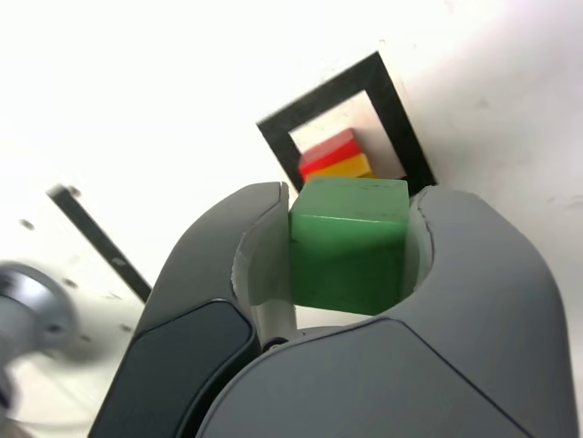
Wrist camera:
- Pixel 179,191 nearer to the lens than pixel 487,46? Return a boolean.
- False
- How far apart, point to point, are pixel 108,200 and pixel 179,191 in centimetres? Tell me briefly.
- About 6.5 centimeters apart.
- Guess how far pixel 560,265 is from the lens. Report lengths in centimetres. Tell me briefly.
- About 28.7 centimeters.
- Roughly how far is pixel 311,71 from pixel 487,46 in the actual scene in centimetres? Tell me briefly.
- Straight line: 11.5 centimeters.
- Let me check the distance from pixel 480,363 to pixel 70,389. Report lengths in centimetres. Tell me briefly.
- Around 48.8 centimeters.
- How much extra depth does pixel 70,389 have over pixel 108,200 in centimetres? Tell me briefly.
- Something like 10.8 centimeters.
